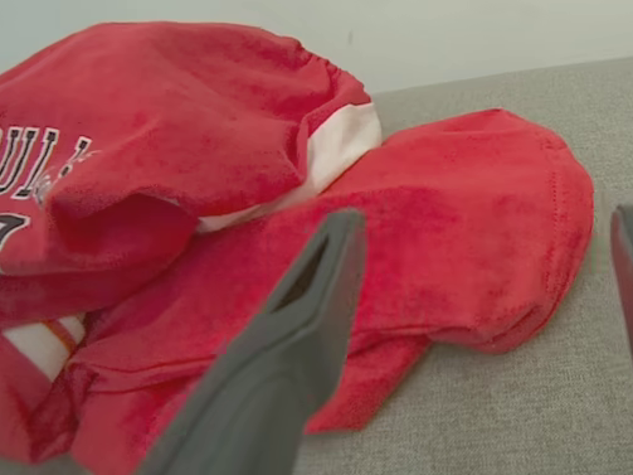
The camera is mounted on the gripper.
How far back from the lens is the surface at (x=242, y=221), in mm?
approx. 246 millimeters

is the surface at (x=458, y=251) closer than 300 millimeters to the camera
yes

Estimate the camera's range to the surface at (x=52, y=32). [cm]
approx. 72.4 centimeters

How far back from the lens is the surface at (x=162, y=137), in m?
approx. 0.215 meters

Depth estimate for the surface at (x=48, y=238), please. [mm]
approx. 195 millimeters

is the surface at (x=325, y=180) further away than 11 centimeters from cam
yes

